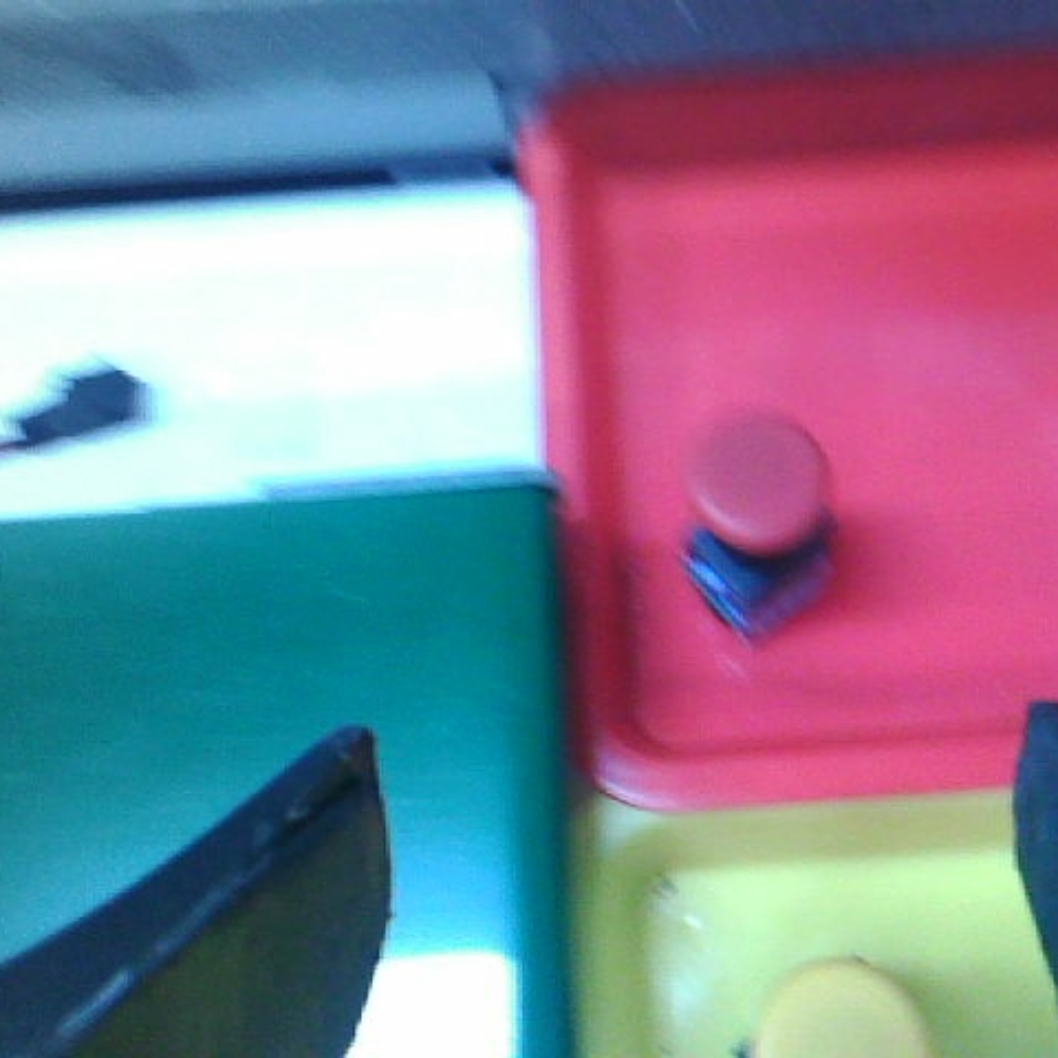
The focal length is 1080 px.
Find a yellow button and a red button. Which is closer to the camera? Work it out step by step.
Yellow button: at (836, 1008), depth ≈ 23.2 cm
Red button: at (757, 483), depth ≈ 27.7 cm
Compare the depths: 23.2 < 27.7
Closer: yellow button
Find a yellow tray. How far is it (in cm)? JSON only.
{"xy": [699, 904], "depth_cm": 31.0}
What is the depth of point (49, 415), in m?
0.369
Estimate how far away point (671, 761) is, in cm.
29.9
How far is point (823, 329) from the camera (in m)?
0.387
